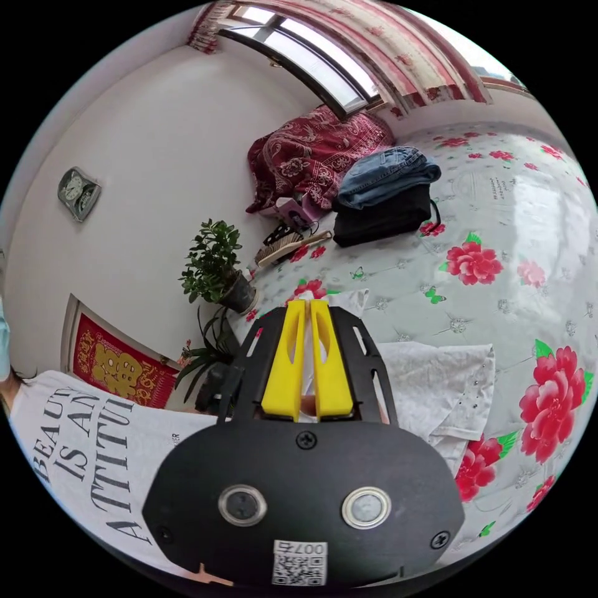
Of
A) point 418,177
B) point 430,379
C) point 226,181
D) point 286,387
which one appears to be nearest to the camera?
point 286,387

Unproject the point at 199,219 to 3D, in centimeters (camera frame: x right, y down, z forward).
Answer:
(-66.8, -58.2, 101.0)

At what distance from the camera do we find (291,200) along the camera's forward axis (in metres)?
0.93

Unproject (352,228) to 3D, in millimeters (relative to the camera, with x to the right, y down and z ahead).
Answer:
(201, -279, 588)

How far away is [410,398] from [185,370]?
1261mm

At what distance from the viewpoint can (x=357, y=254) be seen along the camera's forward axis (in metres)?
0.59

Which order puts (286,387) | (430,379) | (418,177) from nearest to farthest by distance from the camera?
(286,387), (430,379), (418,177)

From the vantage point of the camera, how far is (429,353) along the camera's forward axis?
280 millimetres

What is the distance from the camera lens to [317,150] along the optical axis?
32.08 inches

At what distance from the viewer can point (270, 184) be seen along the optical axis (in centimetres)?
108.8

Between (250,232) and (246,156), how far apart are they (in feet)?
2.07

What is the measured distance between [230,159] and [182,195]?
44.6cm

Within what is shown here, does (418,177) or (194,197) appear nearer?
(418,177)

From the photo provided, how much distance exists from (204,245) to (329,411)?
3.144 ft

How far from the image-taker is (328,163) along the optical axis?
0.84 meters

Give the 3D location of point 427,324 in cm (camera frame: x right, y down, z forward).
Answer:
(27.6, 4.3, 31.2)

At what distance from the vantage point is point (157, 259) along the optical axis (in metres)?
0.92

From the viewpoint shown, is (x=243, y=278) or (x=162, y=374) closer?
(x=243, y=278)

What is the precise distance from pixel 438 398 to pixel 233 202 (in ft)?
4.73

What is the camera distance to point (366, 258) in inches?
21.79

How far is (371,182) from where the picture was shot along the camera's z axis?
17.43 inches

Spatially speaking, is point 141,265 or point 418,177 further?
point 141,265

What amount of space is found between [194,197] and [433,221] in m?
1.34
